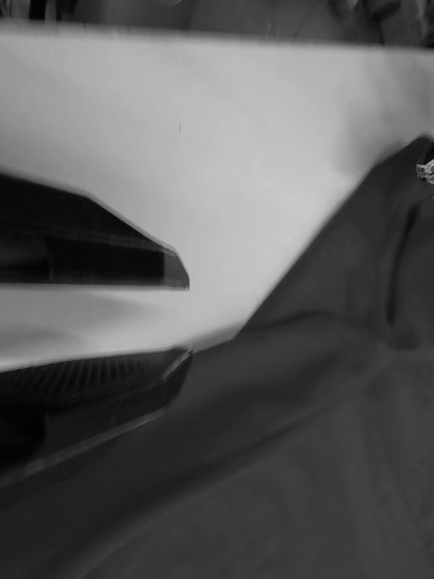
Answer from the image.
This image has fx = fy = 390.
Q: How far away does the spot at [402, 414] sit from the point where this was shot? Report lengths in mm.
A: 223 mm
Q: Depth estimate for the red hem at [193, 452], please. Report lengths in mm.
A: 135 mm
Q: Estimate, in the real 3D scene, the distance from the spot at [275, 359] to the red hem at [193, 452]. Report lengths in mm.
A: 51 mm
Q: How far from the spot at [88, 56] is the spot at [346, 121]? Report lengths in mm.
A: 148 mm
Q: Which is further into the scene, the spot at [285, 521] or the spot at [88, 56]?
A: the spot at [285, 521]
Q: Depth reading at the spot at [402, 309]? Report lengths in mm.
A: 208 mm
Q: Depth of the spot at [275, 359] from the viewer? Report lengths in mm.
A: 162 mm
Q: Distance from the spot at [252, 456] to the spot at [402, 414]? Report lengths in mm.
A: 124 mm
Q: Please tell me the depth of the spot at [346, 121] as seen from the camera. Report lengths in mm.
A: 217 mm
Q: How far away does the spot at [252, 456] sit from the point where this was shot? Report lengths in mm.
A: 144 mm
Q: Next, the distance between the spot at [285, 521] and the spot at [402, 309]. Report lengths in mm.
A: 121 mm
